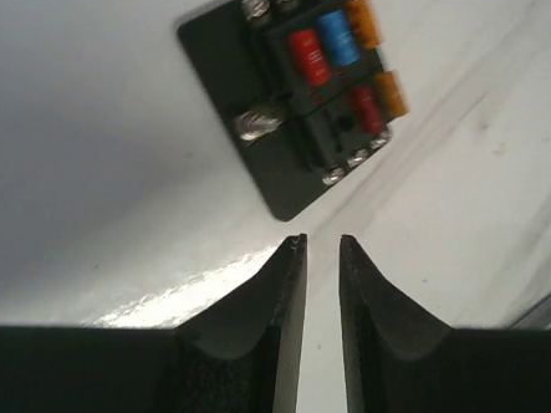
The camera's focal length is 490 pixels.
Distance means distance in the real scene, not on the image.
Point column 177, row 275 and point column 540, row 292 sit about 26.3 cm from each other.
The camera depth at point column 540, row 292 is 32.5 cm.
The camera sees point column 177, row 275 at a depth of 18.7 cm.
